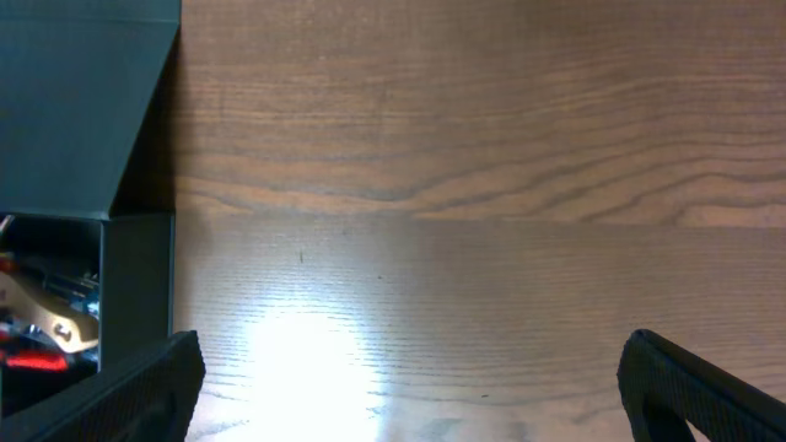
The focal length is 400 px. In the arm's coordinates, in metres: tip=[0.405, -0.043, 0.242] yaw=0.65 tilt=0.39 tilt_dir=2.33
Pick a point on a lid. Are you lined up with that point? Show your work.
Lid: pixel (82, 47)
Spot straight below the gripper: (403, 246)
Offset right in the image ≈ -0.274 m
Offset up in the image ≈ 0.169 m
Image right, in the arm's axes = (cos(yaw), sin(yaw)) = (cos(0.65), sin(0.65)) = (0.796, 0.605)
Image up, in the arm's axes = (-sin(yaw), cos(yaw)) = (-0.605, 0.796)
Move = offset right * image right + offset up * image up = -0.274 * (0.796, 0.605) + 0.169 * (-0.605, 0.796) = (-0.320, -0.031) m
Goal = tip + move = (0.405, -0.043) + (-0.320, -0.031) = (0.085, -0.074) m
Distance to move = sqrt((-0.320)^2 + (-0.031)^2) = 0.321 m
Lined up (within 0.02 m)? 0.321 >= 0.02, so no
